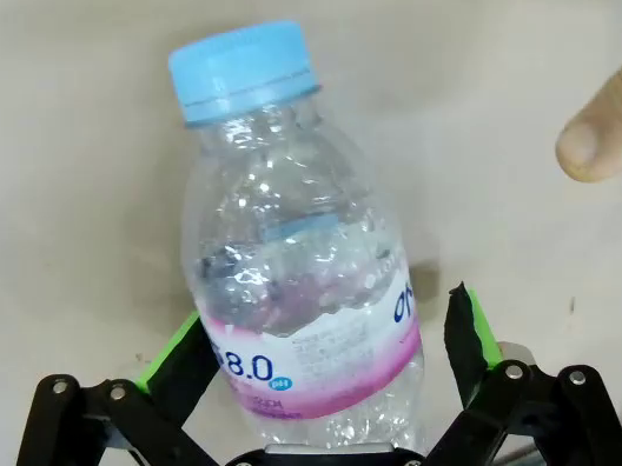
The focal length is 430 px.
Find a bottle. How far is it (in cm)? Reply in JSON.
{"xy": [296, 266], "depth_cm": 9.4}
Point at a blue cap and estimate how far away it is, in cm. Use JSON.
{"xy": [233, 72], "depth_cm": 8.8}
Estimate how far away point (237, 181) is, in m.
0.097
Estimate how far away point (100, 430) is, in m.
0.088
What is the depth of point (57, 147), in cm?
11.7
